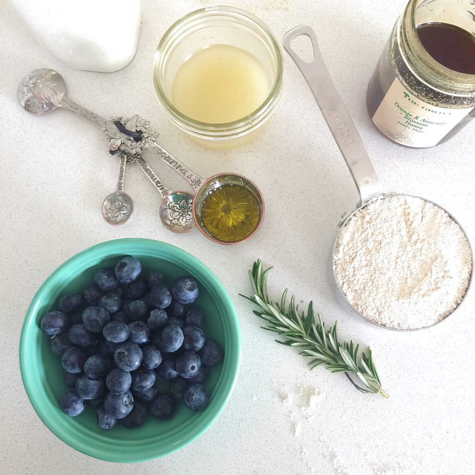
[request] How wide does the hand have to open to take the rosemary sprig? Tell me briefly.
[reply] 0.025 meters, roughly.
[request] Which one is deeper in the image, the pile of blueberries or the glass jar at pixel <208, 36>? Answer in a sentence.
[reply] It would be the glass jar.
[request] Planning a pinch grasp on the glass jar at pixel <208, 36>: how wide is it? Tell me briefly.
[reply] Probably around 0.082 meters.
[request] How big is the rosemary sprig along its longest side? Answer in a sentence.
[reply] It's 0.117 meters long.
